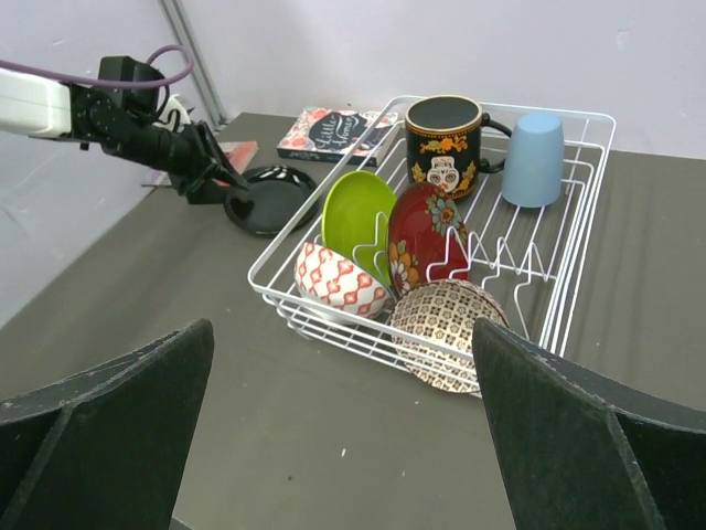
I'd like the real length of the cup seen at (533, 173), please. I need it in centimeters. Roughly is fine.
About 12 cm, I think.
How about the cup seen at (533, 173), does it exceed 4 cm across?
yes
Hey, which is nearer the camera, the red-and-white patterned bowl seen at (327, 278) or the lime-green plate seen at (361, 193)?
It looks like the red-and-white patterned bowl is nearer.
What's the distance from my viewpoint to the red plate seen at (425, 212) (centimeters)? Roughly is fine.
Roughly 49 cm.
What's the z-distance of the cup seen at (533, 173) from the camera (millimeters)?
563 mm, roughly.
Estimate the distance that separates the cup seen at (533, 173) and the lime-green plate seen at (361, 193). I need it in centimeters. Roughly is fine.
Close to 23 cm.
